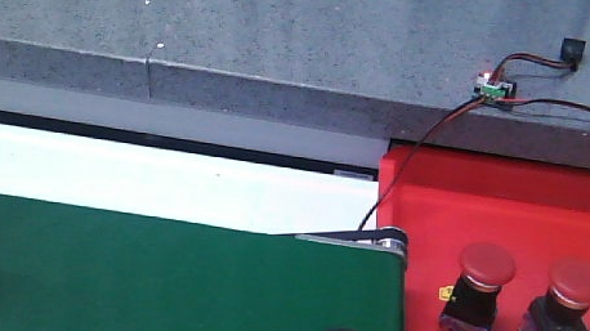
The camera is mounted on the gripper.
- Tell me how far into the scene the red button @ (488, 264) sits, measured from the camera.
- 16.7 in
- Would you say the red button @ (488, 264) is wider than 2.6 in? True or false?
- false
